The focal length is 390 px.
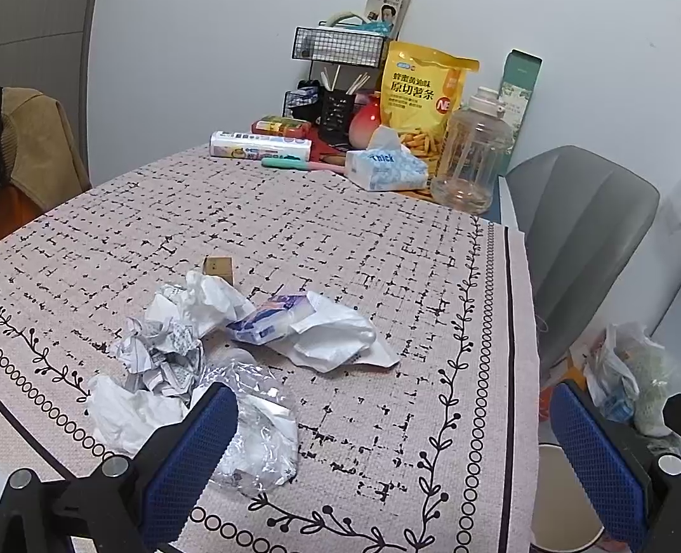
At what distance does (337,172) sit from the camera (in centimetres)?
72.7

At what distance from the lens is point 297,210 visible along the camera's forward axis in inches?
22.41

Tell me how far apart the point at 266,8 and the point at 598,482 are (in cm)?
138.3

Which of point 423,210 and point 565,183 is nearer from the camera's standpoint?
point 423,210

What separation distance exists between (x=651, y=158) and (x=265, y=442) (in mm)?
1215

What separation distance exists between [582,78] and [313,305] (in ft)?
3.38

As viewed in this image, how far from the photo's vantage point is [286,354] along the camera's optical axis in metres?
0.32

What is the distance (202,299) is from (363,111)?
714 millimetres

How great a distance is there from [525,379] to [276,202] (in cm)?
42.4

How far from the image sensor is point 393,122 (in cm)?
79.7

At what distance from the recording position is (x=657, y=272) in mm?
974

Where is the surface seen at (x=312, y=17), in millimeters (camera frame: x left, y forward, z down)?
(112, 1018, -800)

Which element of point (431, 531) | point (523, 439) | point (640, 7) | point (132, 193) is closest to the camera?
point (431, 531)

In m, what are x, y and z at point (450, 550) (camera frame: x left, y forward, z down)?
(-0.064, 0.196, 0.175)

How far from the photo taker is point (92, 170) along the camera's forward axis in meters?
1.67

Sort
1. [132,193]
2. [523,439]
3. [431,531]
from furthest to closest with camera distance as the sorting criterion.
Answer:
[132,193] > [523,439] > [431,531]

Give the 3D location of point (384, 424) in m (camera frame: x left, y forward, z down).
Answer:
(-0.032, 0.280, 0.112)

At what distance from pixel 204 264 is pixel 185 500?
284 mm

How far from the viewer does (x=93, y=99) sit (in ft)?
4.82

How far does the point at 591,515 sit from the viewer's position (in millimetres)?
523

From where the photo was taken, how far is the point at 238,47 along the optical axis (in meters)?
1.14

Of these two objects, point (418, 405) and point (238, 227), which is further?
point (238, 227)

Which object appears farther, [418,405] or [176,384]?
[418,405]
